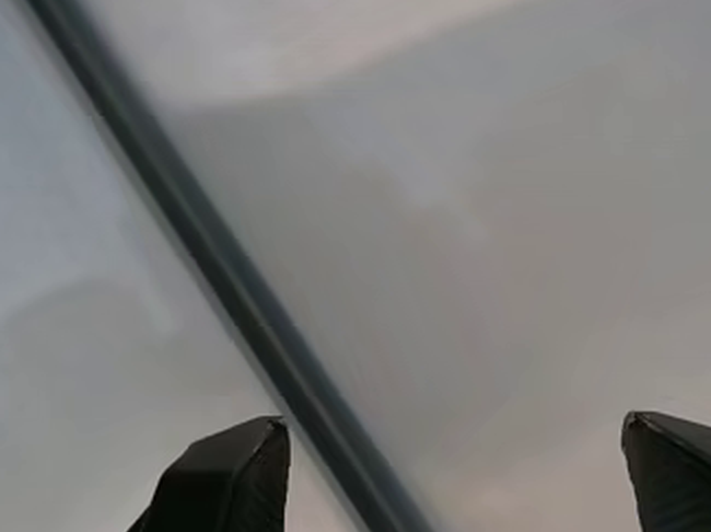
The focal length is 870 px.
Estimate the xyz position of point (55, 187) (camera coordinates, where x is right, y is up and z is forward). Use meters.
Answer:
(-0.269, 0.069, 0.796)

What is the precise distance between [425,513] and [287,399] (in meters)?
0.165

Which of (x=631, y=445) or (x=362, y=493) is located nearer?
(x=631, y=445)

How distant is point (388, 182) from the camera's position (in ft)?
2.650

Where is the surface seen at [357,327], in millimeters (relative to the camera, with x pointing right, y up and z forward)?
(3, -58, 799)

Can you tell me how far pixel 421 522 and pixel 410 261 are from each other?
0.241m

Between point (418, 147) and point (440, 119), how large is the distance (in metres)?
0.033

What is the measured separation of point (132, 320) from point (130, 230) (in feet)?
0.270

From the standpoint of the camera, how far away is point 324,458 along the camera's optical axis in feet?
2.587

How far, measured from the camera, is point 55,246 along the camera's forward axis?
789mm

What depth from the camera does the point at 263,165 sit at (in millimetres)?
808

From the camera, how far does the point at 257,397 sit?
78.6cm

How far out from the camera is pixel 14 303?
0.777 m

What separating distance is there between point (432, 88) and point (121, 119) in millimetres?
285

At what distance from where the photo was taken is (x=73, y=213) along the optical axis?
2.607ft

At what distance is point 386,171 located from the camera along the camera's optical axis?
2.652ft

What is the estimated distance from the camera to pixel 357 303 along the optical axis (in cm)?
80.1

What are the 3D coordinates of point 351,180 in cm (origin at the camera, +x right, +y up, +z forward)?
(-0.3, 7.6, 80.7)

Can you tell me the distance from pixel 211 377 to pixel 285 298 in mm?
99

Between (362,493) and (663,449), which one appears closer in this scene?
(663,449)

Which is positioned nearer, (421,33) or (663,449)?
(663,449)
